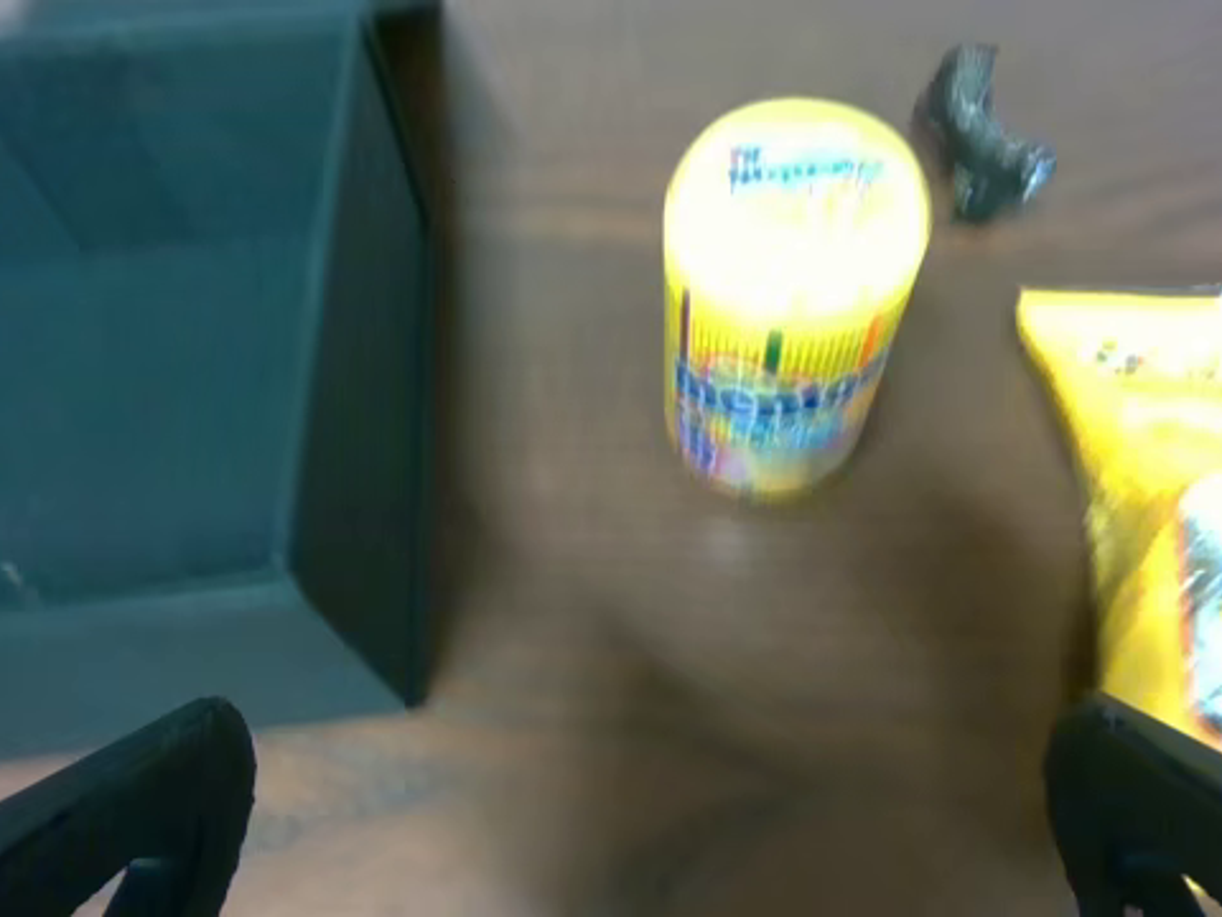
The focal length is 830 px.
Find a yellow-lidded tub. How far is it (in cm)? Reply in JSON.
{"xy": [798, 215], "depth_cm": 16.4}
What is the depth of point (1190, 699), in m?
0.173
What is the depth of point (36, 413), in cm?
25.4
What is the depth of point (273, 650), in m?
0.157
